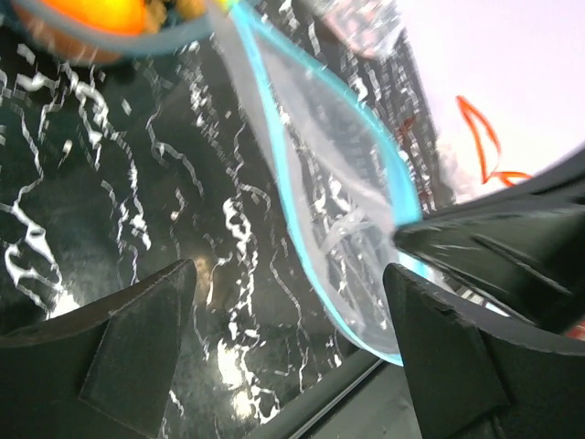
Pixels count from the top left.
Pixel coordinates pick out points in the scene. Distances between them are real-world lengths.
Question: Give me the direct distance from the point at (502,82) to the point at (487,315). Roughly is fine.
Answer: 77 centimetres

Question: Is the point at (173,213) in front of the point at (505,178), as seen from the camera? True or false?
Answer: True

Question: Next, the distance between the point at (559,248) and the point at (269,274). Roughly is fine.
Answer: 25 centimetres

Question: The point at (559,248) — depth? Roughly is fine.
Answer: 16 centimetres

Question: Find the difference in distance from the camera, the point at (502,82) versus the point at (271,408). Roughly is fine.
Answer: 38 centimetres

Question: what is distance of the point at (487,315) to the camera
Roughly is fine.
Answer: 9 centimetres

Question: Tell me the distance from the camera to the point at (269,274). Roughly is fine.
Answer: 35 centimetres

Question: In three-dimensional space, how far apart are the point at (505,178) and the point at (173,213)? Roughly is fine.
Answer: 66 centimetres

